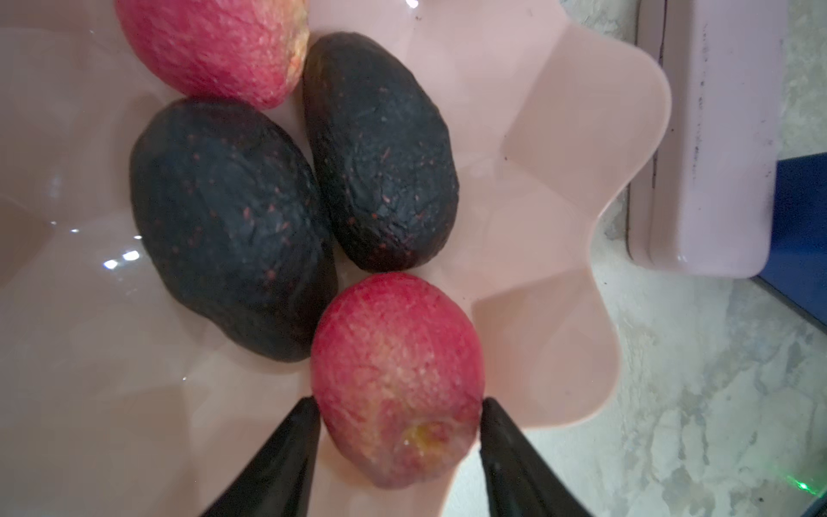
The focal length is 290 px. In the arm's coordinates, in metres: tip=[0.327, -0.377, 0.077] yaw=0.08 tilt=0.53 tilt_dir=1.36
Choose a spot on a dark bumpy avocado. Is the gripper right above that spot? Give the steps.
Dark bumpy avocado: at (228, 209)
Where the gripper would land: (395, 417)
Offset right in the image ≈ -0.049 m
Offset up in the image ≈ 0.062 m
Image right, in the arm's axes = (cos(yaw), sin(yaw)) = (cos(0.08), sin(0.08)) = (0.997, 0.080)
Image up, in the arm's axes = (-sin(yaw), cos(yaw)) = (-0.080, 0.997)
Move = offset right × image right + offset up × image up = -0.049 × (0.997, 0.080) + 0.062 × (-0.080, 0.997) = (-0.054, 0.058) m
New position = tip + move = (0.327, -0.377) + (-0.054, 0.058) = (0.273, -0.319) m
Length of the move = √((-0.054)² + 0.058²) = 0.079 m
Lined up (within 0.02 m)? 0.079 ≥ 0.02, so no
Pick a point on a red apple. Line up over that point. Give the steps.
Red apple: at (397, 374)
Where the gripper would land: (395, 417)
Offset right in the image ≈ -0.002 m
Offset up in the image ≈ 0.020 m
Image right, in the arm's axes = (cos(yaw), sin(yaw)) = (cos(0.08), sin(0.08)) = (0.997, 0.080)
Image up, in the arm's axes = (-sin(yaw), cos(yaw)) = (-0.080, 0.997)
Move = offset right × image right + offset up × image up = -0.002 × (0.997, 0.080) + 0.020 × (-0.080, 0.997) = (-0.004, 0.020) m
New position = tip + move = (0.327, -0.377) + (-0.004, 0.020) = (0.323, -0.357) m
Length of the move = √((-0.004)² + 0.020²) = 0.02040 m
Lined up to begin with (within 0.02 m)? 0.02040 ≥ 0.02, so no
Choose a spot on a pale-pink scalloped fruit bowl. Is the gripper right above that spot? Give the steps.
Pale-pink scalloped fruit bowl: at (142, 408)
Where the gripper would land: (395, 417)
Offset right in the image ≈ -0.086 m
Offset up in the image ≈ -0.001 m
Image right, in the arm's axes = (cos(yaw), sin(yaw)) = (cos(0.08), sin(0.08)) = (0.997, 0.080)
Image up, in the arm's axes = (-sin(yaw), cos(yaw)) = (-0.080, 0.997)
Move = offset right × image right + offset up × image up = -0.086 × (0.997, 0.080) + (-0.001) × (-0.080, 0.997) = (-0.086, -0.008) m
New position = tip + move = (0.327, -0.377) + (-0.086, -0.008) = (0.241, -0.385) m
Length of the move = √((-0.086)² + (-0.008)²) = 0.086 m
Lined up (within 0.02 m)? 0.086 ≥ 0.02, so no
